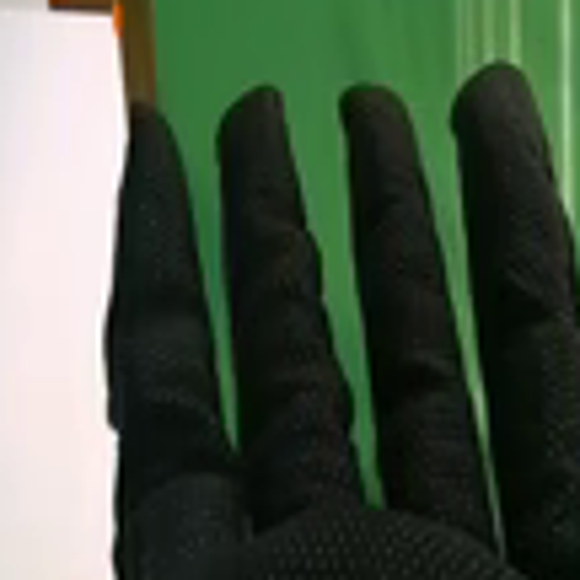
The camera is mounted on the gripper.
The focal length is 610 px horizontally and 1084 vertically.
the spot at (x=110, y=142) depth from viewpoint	413 millimeters
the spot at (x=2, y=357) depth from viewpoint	305 millimeters
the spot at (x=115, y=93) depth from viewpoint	422 millimeters
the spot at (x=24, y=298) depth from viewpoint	321 millimeters
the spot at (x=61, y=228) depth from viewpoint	355 millimeters
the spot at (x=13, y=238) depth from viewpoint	315 millimeters
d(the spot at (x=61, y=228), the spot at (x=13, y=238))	41 millimeters
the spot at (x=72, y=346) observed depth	359 millimeters
